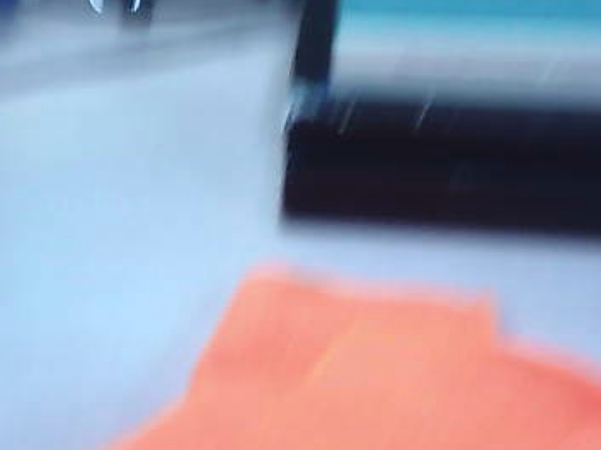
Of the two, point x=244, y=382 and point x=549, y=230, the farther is point x=549, y=230.
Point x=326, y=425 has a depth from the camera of 205 mm.
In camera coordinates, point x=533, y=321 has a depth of 300 mm.
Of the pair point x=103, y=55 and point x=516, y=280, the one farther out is point x=103, y=55.
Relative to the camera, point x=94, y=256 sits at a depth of 324 mm.
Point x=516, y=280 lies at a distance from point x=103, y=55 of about 303 mm.
